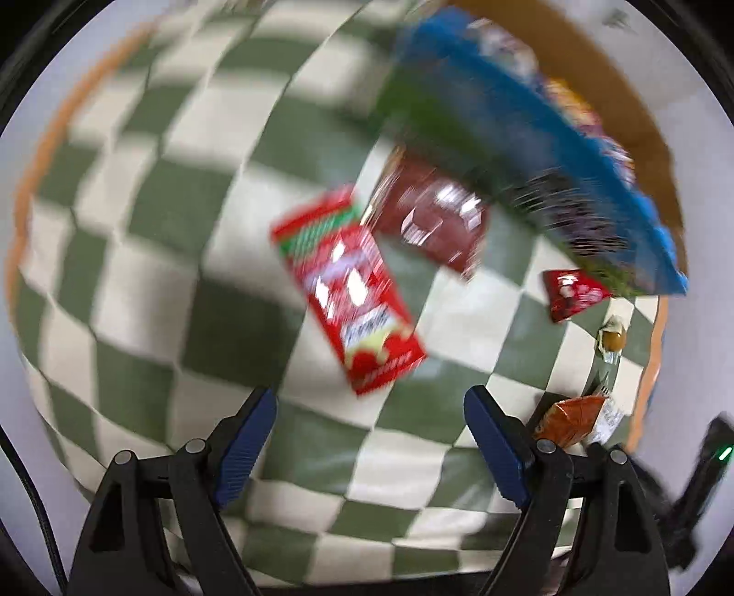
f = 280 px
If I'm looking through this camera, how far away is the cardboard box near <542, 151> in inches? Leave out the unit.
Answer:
4.8
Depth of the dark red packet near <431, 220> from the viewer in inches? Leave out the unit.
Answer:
7.1
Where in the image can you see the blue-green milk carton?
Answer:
Not found.
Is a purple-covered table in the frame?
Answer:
No.
